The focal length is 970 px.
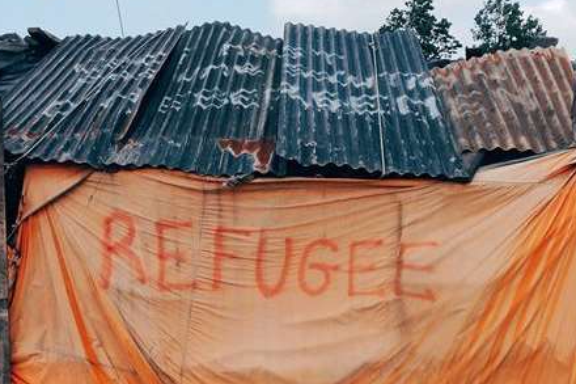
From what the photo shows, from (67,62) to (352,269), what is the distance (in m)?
3.02

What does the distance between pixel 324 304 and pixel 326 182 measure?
78 centimetres

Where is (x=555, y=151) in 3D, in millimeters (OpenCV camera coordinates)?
(1705, -256, 6297)

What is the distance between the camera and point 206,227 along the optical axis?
6.29 m

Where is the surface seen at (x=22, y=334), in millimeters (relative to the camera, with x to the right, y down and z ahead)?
(-1753, 943, 6351)

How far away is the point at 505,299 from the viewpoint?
20.1 feet

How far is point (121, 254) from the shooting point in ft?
20.7

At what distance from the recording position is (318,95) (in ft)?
22.7

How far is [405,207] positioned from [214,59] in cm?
209

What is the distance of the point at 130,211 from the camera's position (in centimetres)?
632

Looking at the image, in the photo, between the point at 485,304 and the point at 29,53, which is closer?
the point at 485,304

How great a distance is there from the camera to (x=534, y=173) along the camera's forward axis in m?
6.15

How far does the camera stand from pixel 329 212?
627 centimetres

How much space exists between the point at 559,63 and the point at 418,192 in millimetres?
1982

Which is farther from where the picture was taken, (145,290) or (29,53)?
(29,53)

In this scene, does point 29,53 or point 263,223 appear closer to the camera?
point 263,223

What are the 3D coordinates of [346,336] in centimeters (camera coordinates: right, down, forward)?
(37, 93, 624)

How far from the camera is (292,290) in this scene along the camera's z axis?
20.6 feet

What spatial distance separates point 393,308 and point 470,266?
55 cm

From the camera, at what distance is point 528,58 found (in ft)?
24.8

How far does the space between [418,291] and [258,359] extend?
1.11 metres
